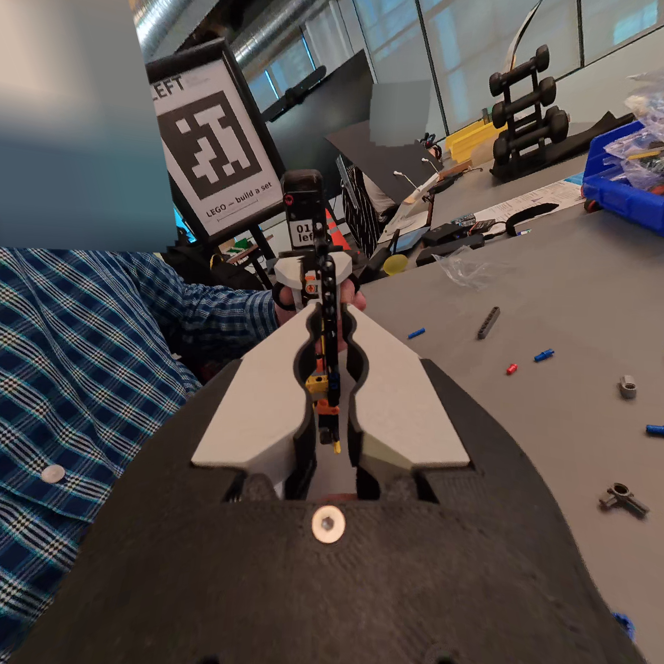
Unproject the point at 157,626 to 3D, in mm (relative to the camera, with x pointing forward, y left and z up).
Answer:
(39, 24, -41)

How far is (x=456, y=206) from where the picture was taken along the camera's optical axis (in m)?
0.919

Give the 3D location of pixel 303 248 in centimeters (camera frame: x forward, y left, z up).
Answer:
(33.3, 3.5, 10.0)

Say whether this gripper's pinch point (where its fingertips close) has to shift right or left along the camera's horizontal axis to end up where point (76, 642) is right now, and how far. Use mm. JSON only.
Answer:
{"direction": "left", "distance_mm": 35}

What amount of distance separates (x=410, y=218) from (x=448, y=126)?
4.083 m

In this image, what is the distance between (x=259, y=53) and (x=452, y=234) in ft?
15.640

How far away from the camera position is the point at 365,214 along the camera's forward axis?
205.0 centimetres

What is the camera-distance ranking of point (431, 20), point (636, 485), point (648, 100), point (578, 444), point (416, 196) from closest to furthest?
point (636, 485), point (578, 444), point (648, 100), point (416, 196), point (431, 20)

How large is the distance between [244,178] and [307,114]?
131.57 inches

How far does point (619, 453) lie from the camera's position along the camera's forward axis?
0.564ft

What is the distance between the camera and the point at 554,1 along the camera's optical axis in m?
3.131

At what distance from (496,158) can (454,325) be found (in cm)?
83.5

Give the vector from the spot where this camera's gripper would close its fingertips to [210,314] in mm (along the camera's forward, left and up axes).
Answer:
(279, 189, 12)

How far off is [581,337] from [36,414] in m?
0.433

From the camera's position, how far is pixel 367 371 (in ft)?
0.295

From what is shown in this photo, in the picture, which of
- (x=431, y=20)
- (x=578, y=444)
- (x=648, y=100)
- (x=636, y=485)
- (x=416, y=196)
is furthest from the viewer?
(x=431, y=20)

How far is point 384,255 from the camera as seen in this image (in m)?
0.645

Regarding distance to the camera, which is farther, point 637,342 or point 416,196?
point 416,196

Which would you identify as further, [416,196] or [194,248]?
[194,248]

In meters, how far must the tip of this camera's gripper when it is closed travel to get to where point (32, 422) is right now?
0.212

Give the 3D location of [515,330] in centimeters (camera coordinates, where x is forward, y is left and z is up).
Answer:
(30.1, -19.8, 0.2)

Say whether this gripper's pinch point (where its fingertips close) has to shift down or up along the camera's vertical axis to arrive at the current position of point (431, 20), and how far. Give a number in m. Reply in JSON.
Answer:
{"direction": "up", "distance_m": 3.892}

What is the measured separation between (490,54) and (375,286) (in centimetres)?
484.1

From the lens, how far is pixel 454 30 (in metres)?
3.479

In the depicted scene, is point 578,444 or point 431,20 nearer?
point 578,444

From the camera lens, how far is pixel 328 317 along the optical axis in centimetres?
14.2

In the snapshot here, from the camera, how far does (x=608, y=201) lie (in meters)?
0.381
